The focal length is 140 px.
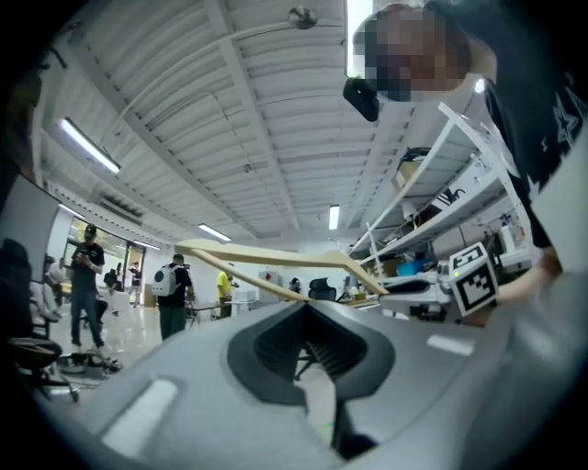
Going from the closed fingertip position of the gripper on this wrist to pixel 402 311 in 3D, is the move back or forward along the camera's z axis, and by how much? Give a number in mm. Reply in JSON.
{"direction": "forward", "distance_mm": 62}

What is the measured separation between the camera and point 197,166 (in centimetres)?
171.5

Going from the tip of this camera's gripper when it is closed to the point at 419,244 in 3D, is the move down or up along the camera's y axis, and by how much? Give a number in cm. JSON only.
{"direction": "down", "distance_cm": 10.9}

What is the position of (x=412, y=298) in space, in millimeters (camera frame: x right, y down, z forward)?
(174, 102, 168)

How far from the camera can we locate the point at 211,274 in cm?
383.2

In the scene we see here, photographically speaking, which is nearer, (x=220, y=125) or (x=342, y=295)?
(x=220, y=125)

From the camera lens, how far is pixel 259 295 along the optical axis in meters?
3.19

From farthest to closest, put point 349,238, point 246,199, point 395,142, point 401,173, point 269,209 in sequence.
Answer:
point 349,238, point 269,209, point 246,199, point 395,142, point 401,173

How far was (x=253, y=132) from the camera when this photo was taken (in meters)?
1.42

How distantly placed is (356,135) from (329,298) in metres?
2.17

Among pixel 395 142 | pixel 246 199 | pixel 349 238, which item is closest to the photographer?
pixel 395 142

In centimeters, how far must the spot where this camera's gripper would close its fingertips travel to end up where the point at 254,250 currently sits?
8.5

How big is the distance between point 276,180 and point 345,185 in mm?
1353

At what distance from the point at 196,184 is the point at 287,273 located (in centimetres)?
289.2

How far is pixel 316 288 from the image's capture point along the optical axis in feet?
6.03

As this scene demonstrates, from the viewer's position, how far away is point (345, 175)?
2279mm

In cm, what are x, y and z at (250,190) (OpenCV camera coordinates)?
(-91.9, -79.8, 244.6)

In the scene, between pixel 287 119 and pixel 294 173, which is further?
pixel 294 173

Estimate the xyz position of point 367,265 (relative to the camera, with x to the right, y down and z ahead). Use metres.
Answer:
(1.420, 0.683, 2.665)

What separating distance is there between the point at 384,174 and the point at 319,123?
1.58 m

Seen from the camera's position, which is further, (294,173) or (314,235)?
(314,235)

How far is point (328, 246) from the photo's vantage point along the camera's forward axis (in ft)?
12.65

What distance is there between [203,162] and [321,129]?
5.611ft

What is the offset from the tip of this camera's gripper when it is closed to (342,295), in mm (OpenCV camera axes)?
(607, 845, 1739)

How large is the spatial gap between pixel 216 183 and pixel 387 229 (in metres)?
3.01

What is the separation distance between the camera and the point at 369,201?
3.06 m

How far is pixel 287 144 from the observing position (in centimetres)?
164.3
